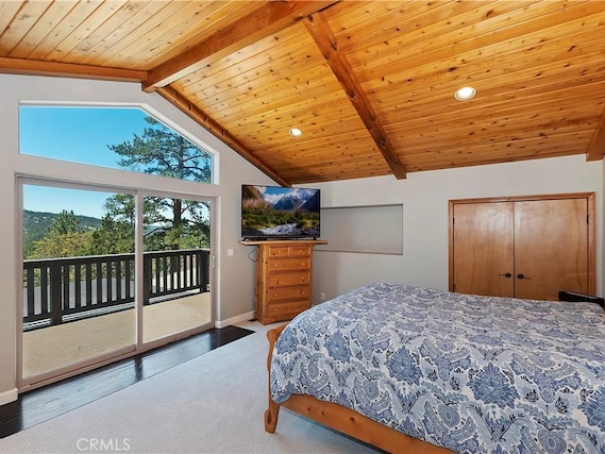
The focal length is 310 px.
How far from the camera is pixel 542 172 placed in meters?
3.89

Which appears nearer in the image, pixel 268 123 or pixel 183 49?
pixel 183 49

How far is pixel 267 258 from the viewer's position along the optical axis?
4.52 meters

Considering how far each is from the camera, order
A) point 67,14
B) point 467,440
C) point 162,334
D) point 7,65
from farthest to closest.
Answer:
point 162,334 > point 7,65 > point 67,14 > point 467,440

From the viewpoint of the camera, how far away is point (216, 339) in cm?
392

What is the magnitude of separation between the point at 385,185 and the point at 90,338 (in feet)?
14.3

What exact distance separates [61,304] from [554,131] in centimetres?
544

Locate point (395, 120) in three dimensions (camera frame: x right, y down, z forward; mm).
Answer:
(1043, -1209, 3551)

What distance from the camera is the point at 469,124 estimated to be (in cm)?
344

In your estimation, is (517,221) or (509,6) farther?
(517,221)

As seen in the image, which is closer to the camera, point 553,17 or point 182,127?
point 553,17

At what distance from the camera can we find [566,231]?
3829mm

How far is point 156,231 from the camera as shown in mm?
3710

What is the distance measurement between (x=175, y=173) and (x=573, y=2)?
395 centimetres

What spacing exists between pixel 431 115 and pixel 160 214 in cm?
333

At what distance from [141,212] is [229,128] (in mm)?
1645

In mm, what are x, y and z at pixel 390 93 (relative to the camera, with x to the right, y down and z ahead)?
(882, -1351, 3146)

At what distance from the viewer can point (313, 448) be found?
6.69 ft

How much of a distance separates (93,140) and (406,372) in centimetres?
355

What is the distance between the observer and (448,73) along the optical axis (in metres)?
2.82

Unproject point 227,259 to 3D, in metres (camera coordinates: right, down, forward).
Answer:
(-1.13, 0.49, 4.53)

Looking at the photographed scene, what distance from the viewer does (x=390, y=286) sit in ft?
10.6

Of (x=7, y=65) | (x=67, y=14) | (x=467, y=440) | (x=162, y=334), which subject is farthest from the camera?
(x=162, y=334)
